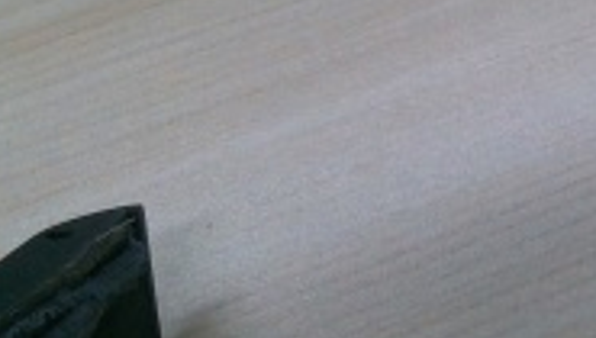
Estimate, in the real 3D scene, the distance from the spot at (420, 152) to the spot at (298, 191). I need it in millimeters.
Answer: ~21 mm.
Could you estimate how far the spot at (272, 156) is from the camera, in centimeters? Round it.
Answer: ~12 cm.
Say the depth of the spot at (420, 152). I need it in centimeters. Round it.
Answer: ~11 cm.
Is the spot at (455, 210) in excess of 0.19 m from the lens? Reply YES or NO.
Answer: NO.
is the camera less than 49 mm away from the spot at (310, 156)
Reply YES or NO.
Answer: NO.
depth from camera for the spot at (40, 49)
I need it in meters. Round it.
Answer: ~0.13 m.
